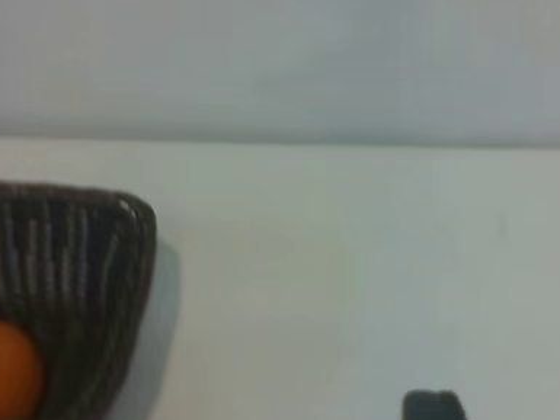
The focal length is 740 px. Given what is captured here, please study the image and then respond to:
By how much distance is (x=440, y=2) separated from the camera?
651mm

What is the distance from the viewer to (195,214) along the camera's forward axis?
72.1 cm

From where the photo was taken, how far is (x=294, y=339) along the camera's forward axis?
24.37 inches

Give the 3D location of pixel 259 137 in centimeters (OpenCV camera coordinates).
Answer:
(-2.1, -7.5, 77.2)

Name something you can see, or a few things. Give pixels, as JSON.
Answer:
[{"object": "basket", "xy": [130, 266]}]

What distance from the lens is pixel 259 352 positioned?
0.62 metres

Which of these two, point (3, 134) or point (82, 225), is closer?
point (82, 225)

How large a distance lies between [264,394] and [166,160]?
0.996ft

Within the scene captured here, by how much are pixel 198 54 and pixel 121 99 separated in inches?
3.78

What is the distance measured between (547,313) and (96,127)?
18.51 inches

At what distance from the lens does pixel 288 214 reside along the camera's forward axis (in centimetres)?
72.1

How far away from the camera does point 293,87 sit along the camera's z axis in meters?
0.73

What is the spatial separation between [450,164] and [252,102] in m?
0.22

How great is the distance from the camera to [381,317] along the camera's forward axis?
63.0 cm

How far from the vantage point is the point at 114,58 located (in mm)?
710

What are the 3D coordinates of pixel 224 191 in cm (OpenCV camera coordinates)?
(-5.5, -1.9, 75.4)
